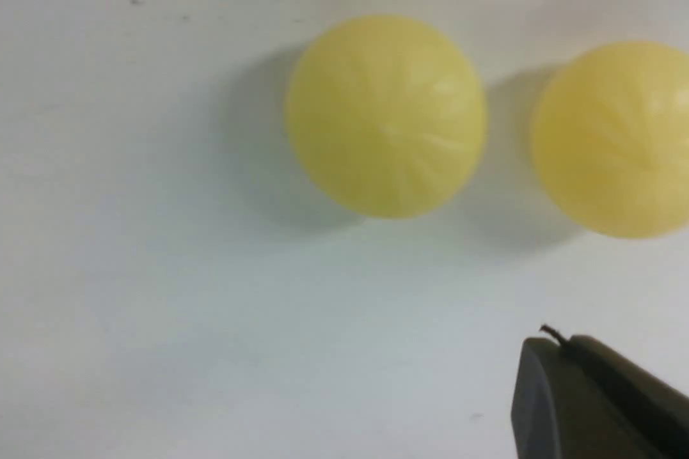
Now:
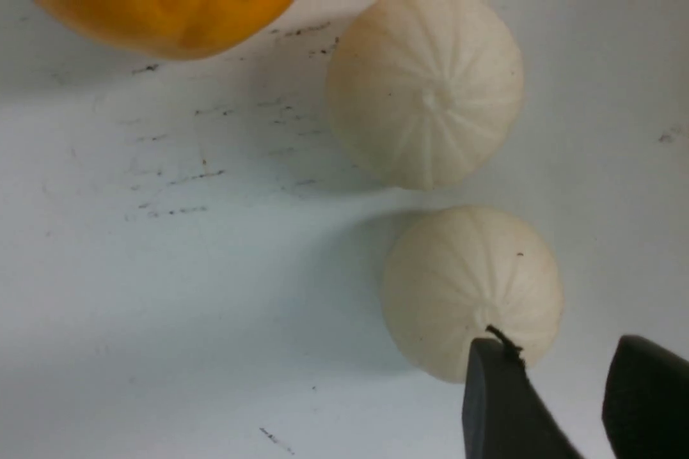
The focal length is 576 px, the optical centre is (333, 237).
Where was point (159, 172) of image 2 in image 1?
out of view
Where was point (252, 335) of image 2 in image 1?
out of view
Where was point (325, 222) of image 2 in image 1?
out of view
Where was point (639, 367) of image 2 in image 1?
on the gripper
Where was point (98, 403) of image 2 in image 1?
out of view
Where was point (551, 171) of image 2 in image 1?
out of view
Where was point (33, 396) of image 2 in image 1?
out of view
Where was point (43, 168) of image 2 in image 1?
out of view
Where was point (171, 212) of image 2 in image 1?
out of view
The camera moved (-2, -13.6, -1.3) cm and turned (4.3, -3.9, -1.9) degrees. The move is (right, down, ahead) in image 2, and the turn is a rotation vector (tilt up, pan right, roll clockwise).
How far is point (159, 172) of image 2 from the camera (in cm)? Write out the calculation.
Same point in image 1: out of view, so can't triangulate
Depth by eye ≈ 17.7 cm
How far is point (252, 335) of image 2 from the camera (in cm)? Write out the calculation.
Same point in image 1: out of view, so can't triangulate
Depth by eye ≈ 18.7 cm
